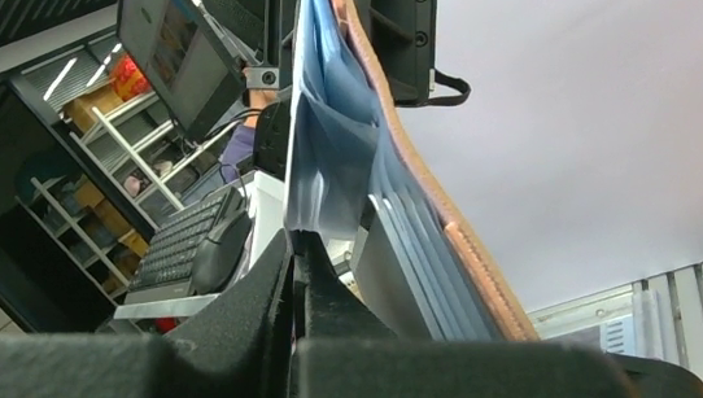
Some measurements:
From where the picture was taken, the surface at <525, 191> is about 69.6 centimetres away.
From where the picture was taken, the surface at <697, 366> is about 56.2 centimetres away.
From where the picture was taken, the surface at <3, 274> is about 362.4 centimetres away.
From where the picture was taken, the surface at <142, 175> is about 432.9 centimetres away.
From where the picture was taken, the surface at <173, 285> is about 66.6 centimetres away.
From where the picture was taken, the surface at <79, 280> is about 445.3 centimetres away.
